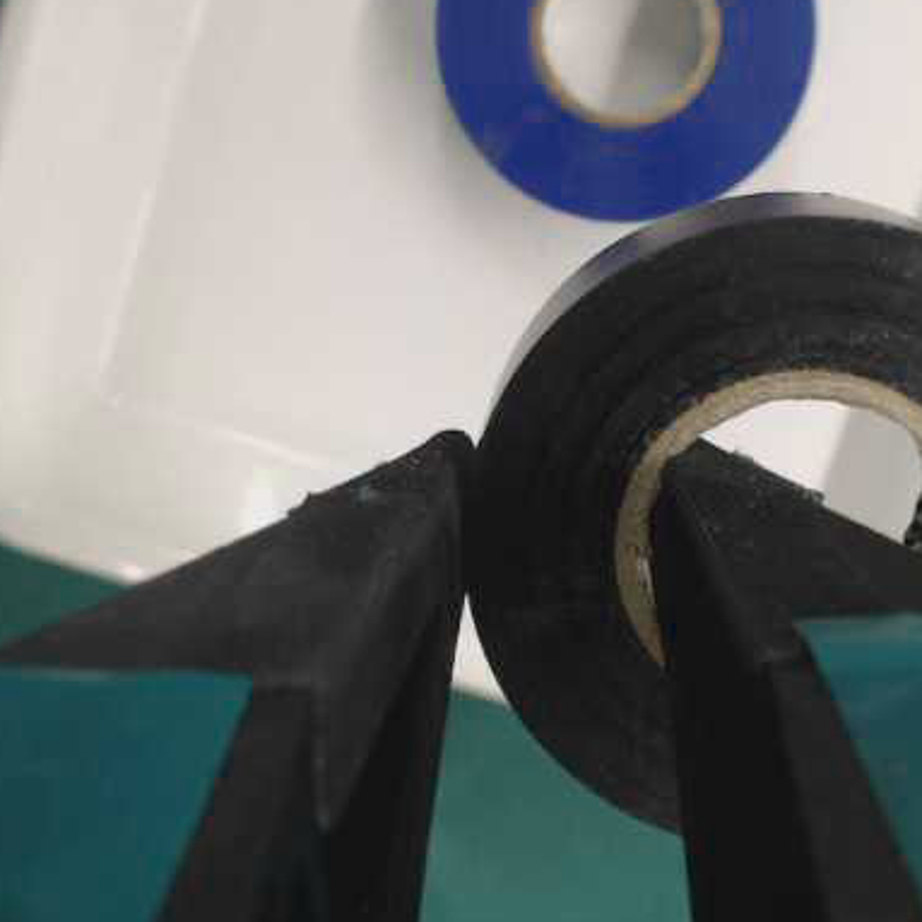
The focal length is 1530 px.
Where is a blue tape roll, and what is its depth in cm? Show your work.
Position in the image: (586, 167)
Opposite edges: (439, 36), (814, 36)
Apparent size = 814 - 439 = 375 px
Physical size ≈ 7.4 cm
Depth = focal length × physical size / apparent size = 1530 × 7.4 / 375 = 30.2 cm
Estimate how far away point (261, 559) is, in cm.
12.3
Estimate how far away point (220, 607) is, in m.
0.112
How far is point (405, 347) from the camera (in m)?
0.332
